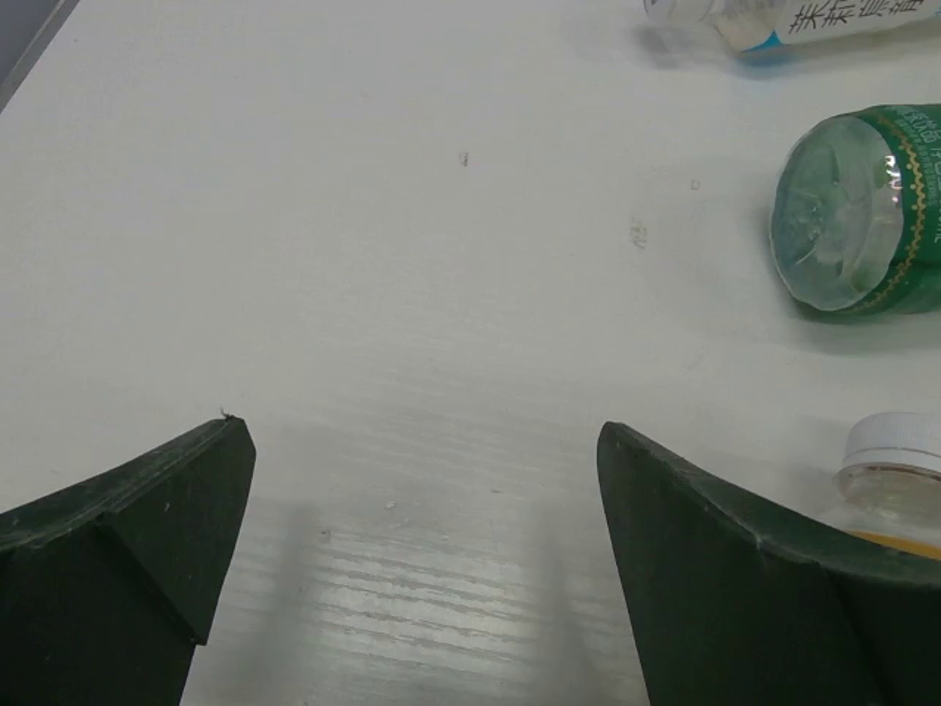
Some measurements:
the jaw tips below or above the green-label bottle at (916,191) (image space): Below
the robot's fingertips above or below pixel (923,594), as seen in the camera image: Above
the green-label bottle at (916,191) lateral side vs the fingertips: Right
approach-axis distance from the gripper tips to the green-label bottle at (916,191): 6.6 cm
